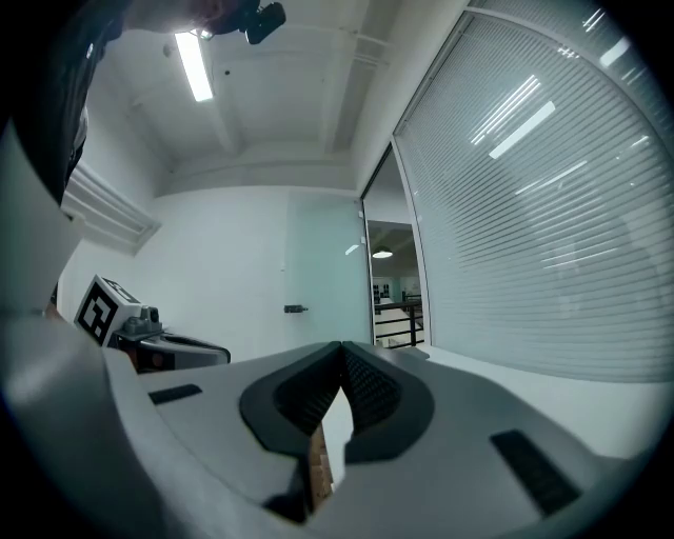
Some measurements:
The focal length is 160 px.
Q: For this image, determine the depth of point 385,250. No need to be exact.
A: 3.6 m.
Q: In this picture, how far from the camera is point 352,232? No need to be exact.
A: 1.8 m.
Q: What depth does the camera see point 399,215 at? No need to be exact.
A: 2.2 m.
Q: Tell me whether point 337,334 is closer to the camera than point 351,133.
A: Yep.
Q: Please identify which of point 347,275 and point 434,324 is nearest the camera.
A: Point 434,324.
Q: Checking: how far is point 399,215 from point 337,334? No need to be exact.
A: 1.8 m.
